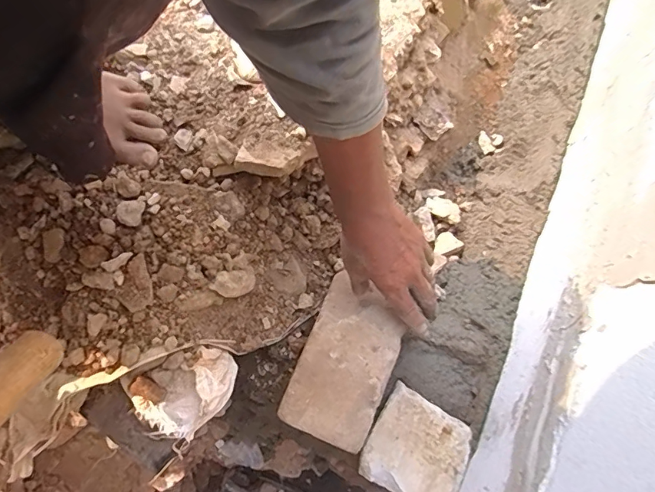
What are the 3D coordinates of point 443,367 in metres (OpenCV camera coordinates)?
(0.144, 0.151, 0.581)

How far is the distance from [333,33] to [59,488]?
711 millimetres

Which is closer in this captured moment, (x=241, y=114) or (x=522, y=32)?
(x=241, y=114)

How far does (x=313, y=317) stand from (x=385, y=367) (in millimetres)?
113

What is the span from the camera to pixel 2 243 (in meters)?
0.489

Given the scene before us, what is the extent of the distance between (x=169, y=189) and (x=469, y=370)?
418mm

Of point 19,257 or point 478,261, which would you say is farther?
point 478,261

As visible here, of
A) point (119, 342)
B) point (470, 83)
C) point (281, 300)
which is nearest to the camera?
point (119, 342)

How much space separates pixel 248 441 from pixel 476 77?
0.701m

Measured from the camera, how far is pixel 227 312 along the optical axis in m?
0.524

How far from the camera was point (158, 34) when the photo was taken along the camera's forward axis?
52.9 cm

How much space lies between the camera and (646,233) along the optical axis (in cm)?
37.4

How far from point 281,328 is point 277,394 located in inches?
3.64

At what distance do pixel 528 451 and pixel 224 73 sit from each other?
0.479m

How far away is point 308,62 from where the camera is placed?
31.4 cm

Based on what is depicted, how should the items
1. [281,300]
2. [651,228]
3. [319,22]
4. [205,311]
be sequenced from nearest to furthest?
[319,22] < [651,228] < [205,311] < [281,300]

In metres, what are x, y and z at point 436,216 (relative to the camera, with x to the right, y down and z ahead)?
(0.150, -0.041, 0.647)

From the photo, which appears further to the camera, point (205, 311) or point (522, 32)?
point (522, 32)

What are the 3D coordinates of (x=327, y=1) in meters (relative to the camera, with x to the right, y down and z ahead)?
(-0.001, -0.149, 0.280)

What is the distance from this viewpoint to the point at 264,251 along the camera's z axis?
0.541 metres

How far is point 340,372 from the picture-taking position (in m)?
0.504

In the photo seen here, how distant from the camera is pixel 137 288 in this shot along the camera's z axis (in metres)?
0.457

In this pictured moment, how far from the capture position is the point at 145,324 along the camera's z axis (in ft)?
1.534
